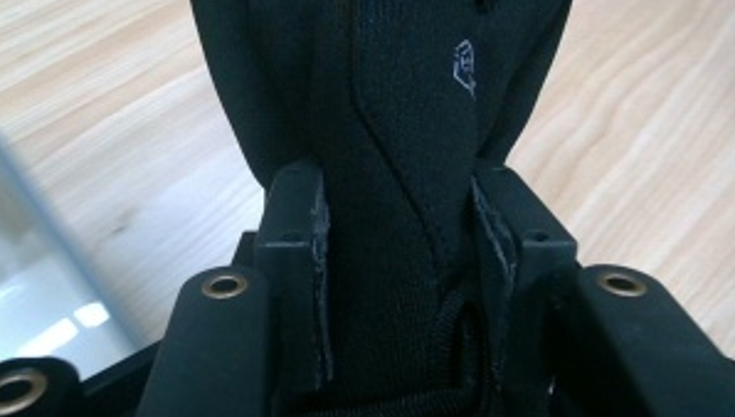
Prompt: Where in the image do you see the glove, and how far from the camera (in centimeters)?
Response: (388,87), 10 cm

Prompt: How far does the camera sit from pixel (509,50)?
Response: 11 cm

